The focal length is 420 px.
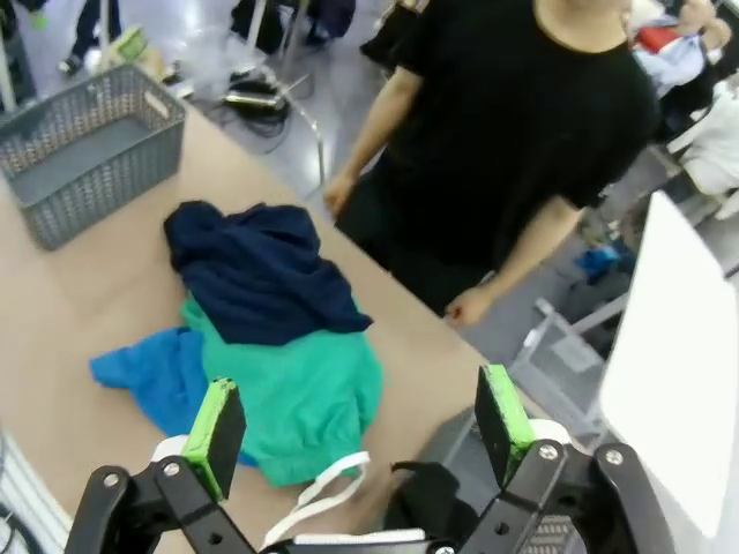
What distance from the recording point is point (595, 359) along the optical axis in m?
1.865

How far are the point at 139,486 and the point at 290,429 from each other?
391mm

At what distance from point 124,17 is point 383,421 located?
11.178 ft

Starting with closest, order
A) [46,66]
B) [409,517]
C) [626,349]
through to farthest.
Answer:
1. [409,517]
2. [626,349]
3. [46,66]

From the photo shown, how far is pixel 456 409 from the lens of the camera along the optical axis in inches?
24.19

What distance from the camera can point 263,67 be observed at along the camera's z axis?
2230 millimetres

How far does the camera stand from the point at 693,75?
4.581 feet

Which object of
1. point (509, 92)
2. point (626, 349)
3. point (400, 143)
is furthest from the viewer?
point (626, 349)

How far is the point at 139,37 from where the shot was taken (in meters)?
1.768

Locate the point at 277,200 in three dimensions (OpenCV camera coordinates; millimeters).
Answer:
(-155, -150, 698)

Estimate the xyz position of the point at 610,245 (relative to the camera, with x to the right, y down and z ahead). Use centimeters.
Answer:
(170.5, -30.4, 263.6)

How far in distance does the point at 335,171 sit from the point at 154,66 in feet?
4.084

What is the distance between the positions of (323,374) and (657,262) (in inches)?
44.94

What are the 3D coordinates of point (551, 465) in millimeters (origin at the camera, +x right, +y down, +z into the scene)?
(42, 41, 85)

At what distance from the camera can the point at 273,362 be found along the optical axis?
46.2 centimetres

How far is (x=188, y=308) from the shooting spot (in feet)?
1.659

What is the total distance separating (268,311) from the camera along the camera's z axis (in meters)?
0.466

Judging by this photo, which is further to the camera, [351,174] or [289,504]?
[351,174]

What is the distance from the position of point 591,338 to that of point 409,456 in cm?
183.4

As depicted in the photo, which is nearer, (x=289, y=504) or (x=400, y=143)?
(x=289, y=504)

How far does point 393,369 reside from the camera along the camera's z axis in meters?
0.613

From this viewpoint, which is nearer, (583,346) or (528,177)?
(528,177)

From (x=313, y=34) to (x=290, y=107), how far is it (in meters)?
0.898
